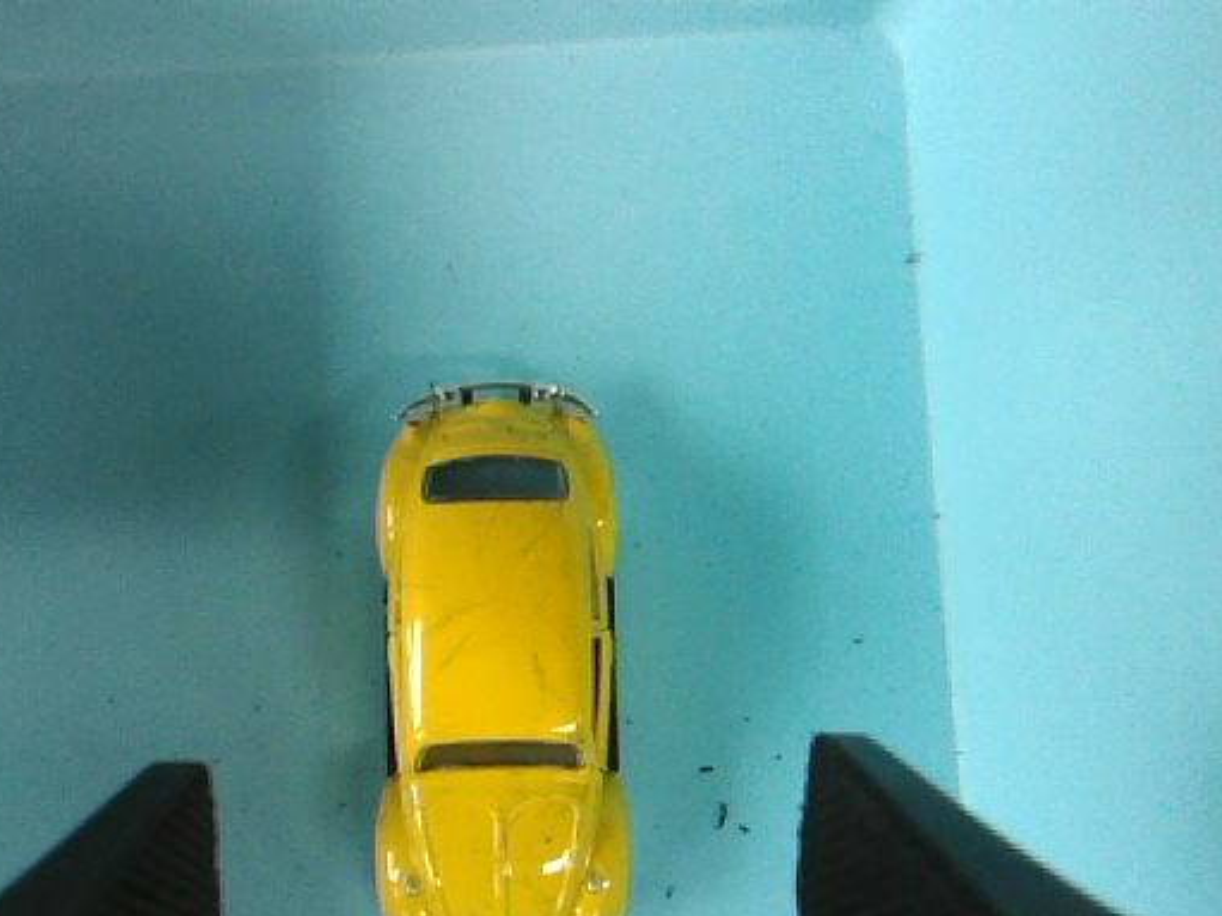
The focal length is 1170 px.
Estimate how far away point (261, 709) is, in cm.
25.1
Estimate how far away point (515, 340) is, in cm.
26.1
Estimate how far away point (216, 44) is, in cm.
24.7
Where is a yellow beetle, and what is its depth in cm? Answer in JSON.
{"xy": [503, 811], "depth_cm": 19.9}
